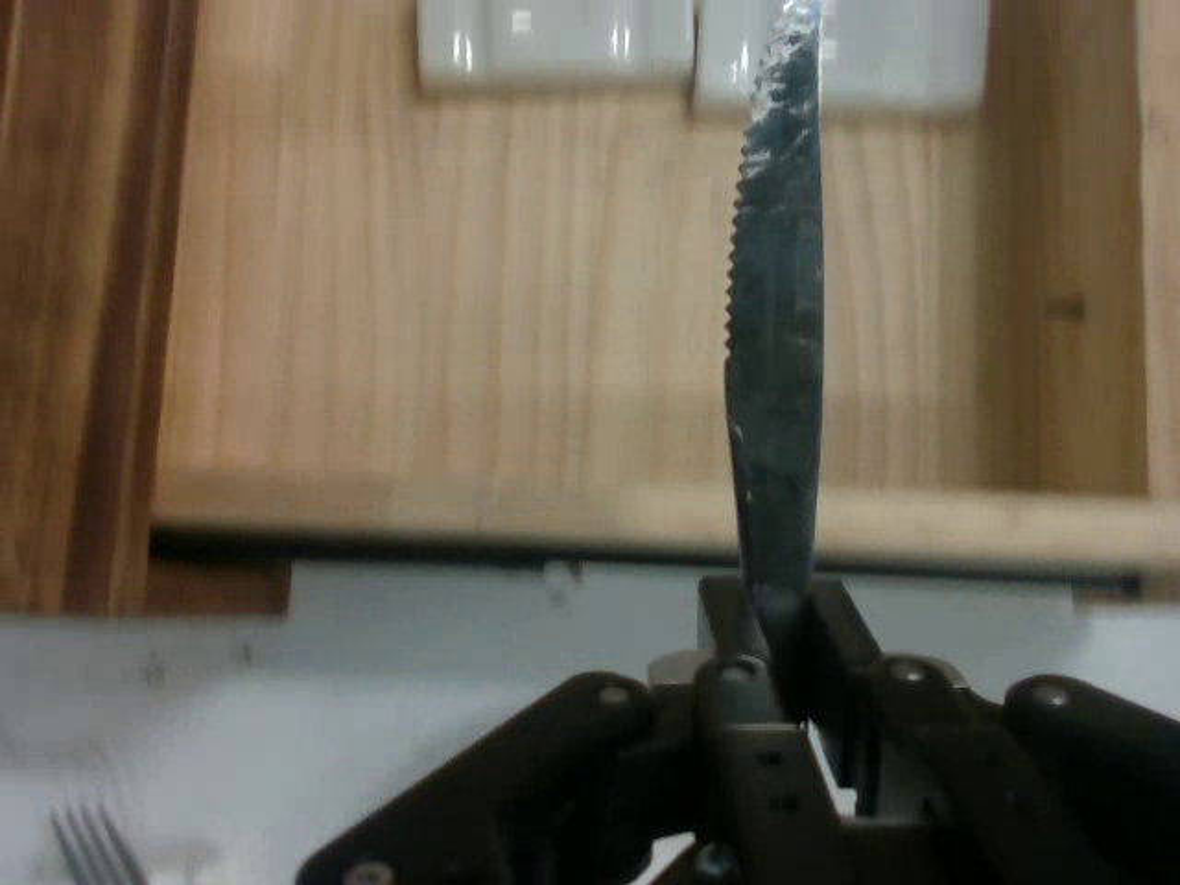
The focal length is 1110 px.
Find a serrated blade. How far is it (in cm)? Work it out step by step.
Pixel: (777, 275)
Endpoints: (730, 331), (824, 333)
Apparent size = sqrt((824 - 730)**2 + (333 - 331)**2) = 94 px
True size ~ 1.4 cm
Distance = focal length * true size / apparent size = 1110 * 1.4 / 94 = 16.5 cm
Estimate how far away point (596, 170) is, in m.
0.435
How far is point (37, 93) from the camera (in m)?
0.294
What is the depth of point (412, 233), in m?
0.437
